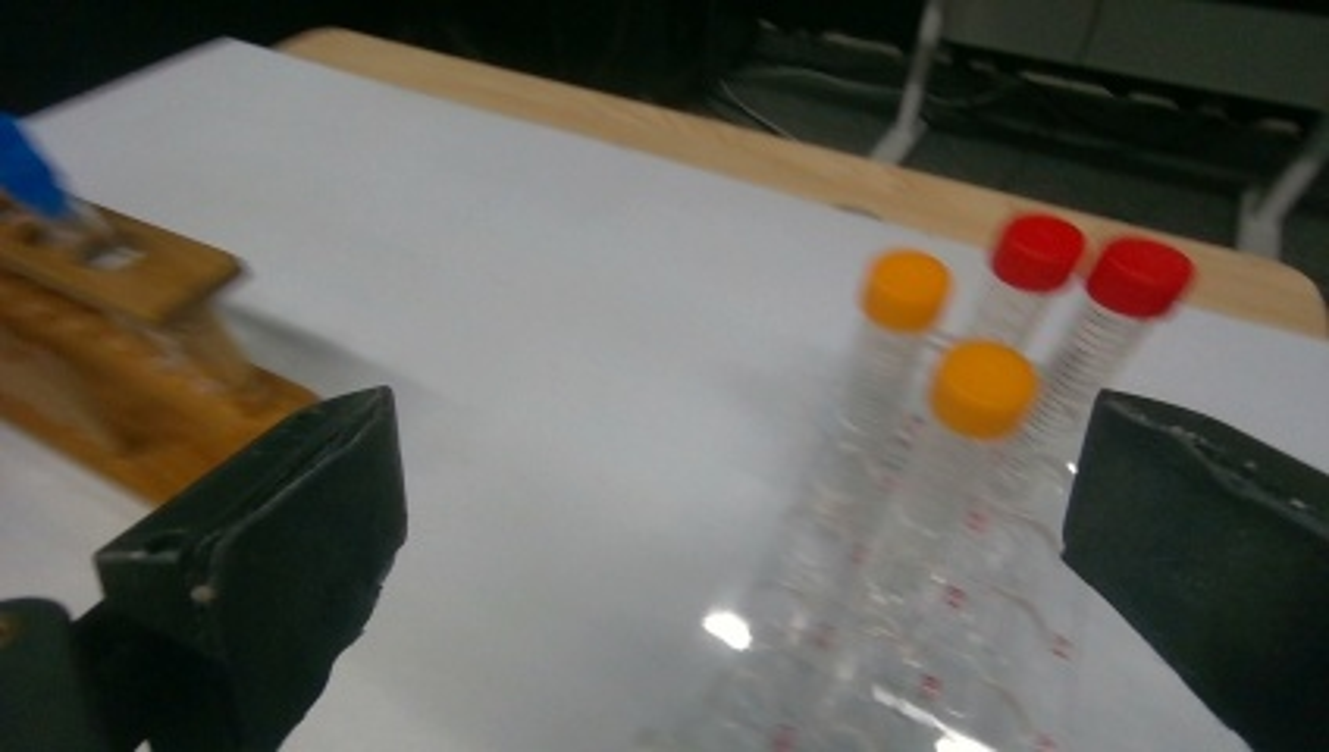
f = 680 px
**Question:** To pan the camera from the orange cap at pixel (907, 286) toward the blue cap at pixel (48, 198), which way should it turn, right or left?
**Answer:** Left.

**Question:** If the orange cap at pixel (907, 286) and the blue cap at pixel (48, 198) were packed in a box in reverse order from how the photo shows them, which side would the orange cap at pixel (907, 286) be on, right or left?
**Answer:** Left.

